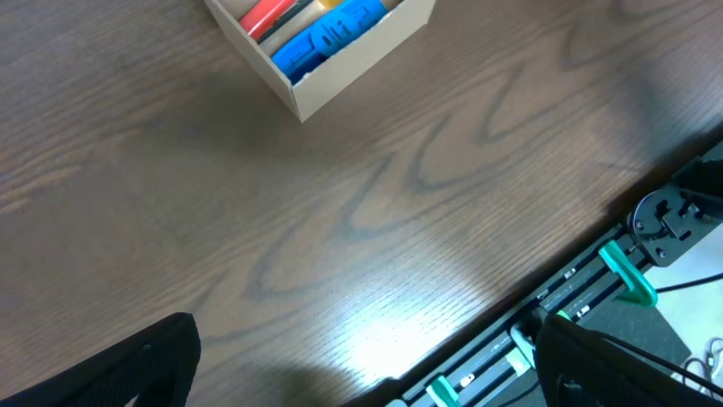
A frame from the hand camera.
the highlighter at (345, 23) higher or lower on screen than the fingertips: higher
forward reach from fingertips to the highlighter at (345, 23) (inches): 14.4
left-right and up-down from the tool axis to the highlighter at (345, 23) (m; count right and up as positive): -0.021, 0.074
